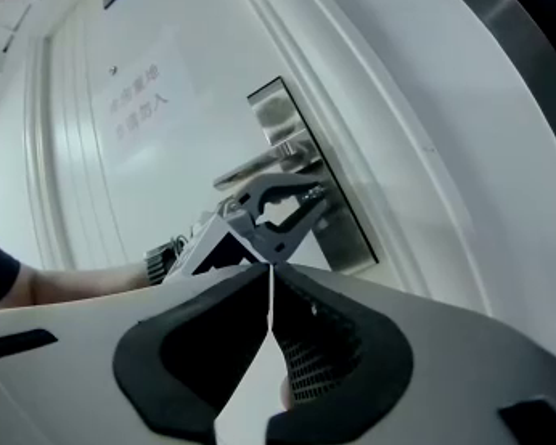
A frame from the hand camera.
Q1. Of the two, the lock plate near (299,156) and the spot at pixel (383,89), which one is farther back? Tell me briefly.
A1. The lock plate near (299,156) is further.

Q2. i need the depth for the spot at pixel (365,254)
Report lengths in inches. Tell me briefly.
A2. Looks like 14.0 in.

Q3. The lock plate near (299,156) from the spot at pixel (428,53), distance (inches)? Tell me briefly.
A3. That's roughly 9.7 in.

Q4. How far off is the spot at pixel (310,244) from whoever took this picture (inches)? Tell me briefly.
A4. Maybe 15.0 in.

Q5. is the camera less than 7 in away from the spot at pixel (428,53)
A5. no

